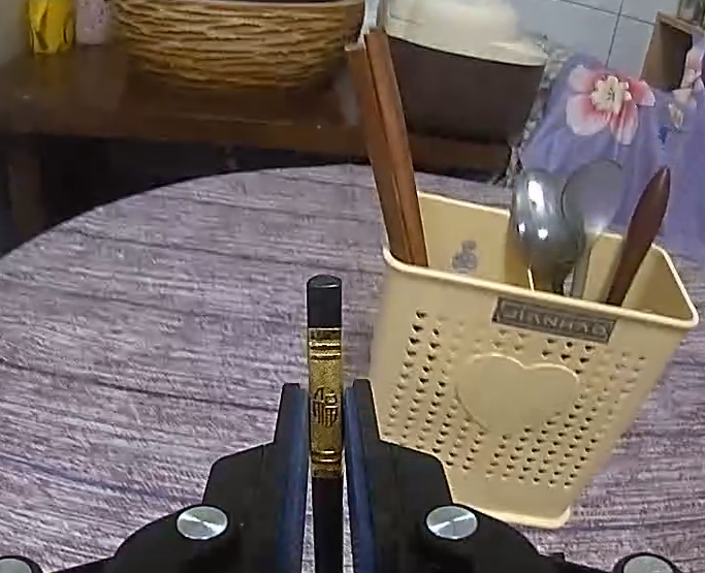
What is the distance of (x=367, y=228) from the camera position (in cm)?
58.3

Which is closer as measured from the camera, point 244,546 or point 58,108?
point 244,546

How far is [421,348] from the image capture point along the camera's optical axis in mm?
273

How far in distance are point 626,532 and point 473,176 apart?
635mm

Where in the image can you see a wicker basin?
(237, 27)

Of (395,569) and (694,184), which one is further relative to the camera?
(694,184)

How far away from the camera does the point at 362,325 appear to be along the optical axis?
0.464 meters

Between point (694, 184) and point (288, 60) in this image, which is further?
point (694, 184)

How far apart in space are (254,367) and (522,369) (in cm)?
19.8

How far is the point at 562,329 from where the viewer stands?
0.256 metres

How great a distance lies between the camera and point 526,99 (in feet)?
2.684

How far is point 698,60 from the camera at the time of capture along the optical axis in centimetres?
104.2

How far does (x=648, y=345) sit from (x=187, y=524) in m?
0.232

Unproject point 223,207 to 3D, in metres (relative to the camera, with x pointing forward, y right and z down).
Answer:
(0.580, -0.120, -0.074)

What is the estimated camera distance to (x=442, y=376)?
0.281 m

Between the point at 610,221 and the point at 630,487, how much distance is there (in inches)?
7.22

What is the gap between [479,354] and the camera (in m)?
0.270

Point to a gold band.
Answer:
(324, 342)

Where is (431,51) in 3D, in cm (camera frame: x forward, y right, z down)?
(74.6, 10.1, -29.1)

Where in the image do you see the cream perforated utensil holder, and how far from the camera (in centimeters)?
[516,404], 28.3 centimeters
